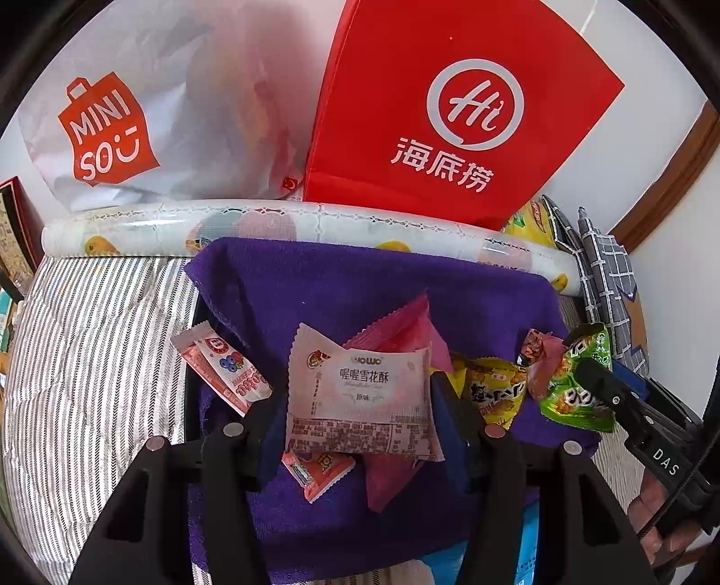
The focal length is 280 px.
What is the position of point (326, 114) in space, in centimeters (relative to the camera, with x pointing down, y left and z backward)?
(-14.3, 3.0, -16.8)

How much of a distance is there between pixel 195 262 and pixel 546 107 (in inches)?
11.58

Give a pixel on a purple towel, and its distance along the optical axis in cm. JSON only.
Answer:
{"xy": [360, 279], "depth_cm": 21.2}

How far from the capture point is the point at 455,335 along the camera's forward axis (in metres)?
0.230

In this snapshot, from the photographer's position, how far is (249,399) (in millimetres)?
127

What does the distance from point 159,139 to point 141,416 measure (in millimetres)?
182

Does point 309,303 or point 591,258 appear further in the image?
point 591,258

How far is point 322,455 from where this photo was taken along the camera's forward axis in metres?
0.136

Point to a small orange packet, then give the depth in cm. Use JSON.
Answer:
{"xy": [319, 467], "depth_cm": 13.3}

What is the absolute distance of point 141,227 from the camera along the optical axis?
14.8 cm

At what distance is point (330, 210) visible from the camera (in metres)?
0.195

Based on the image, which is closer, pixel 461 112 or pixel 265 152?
pixel 461 112

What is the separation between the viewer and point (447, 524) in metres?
0.142

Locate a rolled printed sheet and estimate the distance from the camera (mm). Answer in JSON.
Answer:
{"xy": [314, 220], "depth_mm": 189}

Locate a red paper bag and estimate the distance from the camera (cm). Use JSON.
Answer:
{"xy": [450, 112], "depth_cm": 16.9}

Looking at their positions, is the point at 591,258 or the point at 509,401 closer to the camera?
the point at 509,401

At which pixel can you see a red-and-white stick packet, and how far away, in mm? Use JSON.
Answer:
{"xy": [220, 373], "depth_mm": 124}

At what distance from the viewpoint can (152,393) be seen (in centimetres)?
13.6

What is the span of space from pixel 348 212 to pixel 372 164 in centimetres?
5.4

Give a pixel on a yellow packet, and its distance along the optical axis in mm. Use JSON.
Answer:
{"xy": [494, 391], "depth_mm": 164}

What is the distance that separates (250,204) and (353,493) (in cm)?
20.6

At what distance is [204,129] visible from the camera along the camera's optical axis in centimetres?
13.3

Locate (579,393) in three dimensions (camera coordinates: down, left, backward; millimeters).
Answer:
(60, -148, -142)
